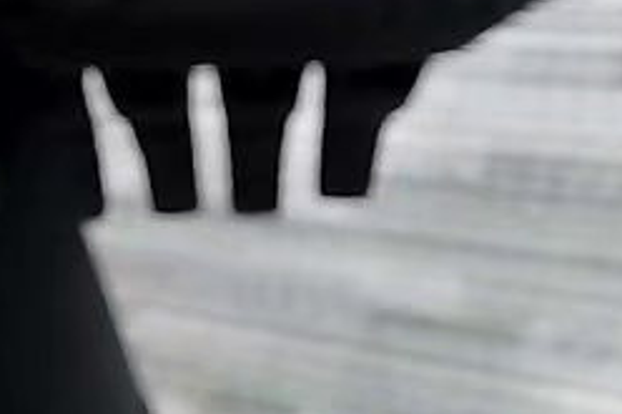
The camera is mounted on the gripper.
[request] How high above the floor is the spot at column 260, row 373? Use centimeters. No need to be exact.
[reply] 0
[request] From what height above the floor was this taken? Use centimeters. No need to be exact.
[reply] 52
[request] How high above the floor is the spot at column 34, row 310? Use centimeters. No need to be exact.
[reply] 46
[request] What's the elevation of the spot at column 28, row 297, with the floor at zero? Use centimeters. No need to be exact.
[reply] 46
